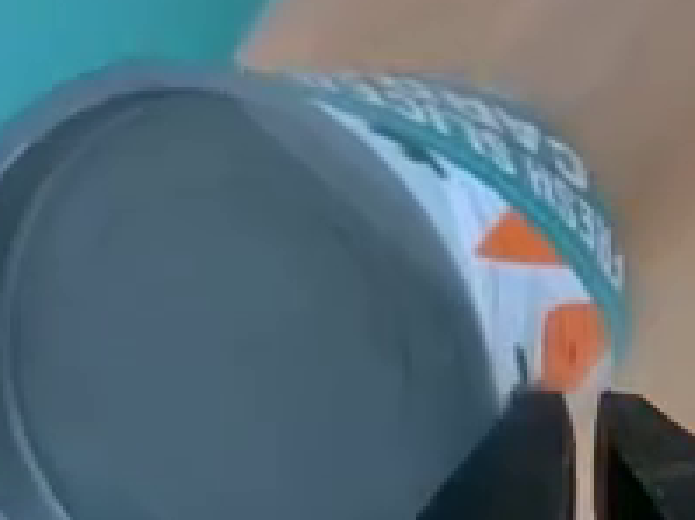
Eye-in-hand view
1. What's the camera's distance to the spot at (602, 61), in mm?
About 148 mm.
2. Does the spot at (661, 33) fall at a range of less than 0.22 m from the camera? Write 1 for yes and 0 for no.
1
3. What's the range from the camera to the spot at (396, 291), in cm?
Roughly 10.1 cm.
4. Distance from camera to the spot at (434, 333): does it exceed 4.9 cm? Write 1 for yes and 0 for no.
1
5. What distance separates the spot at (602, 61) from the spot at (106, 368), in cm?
Roughly 7.5 cm in a straight line.
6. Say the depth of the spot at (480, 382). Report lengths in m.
Approximately 0.099 m.
